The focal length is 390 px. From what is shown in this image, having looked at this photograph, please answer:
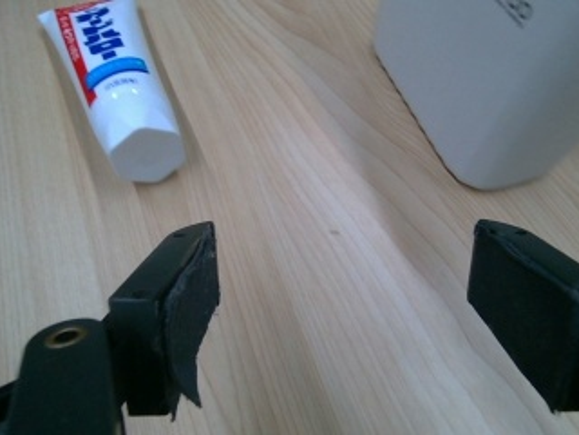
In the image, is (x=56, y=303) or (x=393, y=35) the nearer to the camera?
(x=56, y=303)

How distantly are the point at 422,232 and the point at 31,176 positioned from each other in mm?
206

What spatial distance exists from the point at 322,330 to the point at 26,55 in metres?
0.25

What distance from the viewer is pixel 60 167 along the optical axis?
0.707ft

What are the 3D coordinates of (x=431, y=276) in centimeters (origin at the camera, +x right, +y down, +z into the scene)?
(7.0, 2.9, 19.0)

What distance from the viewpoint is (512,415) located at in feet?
0.53

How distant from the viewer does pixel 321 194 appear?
21.2cm

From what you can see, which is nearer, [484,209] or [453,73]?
[453,73]

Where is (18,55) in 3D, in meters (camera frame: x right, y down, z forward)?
(-0.171, -0.103, 0.258)

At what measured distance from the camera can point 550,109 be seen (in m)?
0.15

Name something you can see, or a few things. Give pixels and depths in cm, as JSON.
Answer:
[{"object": "tube", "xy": [116, 89], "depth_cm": 19.4}, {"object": "container", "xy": [522, 86], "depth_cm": 14.8}]

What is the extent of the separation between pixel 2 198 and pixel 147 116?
3.51 inches

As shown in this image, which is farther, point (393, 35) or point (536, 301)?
point (393, 35)

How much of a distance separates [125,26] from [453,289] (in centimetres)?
23.1

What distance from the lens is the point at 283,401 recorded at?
6.38 inches

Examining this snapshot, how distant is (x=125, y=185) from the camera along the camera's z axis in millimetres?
211

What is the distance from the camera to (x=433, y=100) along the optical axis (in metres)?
0.21

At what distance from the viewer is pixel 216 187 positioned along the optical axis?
0.21 metres
